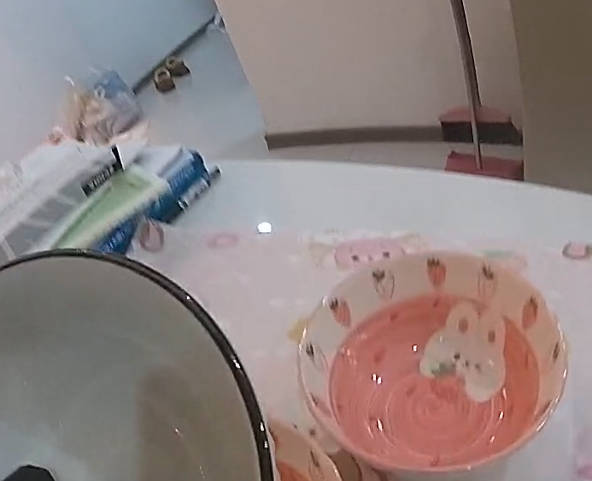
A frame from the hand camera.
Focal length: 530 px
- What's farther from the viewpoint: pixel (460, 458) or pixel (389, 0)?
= pixel (389, 0)
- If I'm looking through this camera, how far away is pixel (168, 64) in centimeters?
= 318
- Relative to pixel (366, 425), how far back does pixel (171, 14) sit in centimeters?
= 302
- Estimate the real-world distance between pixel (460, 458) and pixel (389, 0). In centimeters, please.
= 151
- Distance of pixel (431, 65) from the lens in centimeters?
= 155
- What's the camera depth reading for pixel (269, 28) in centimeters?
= 169
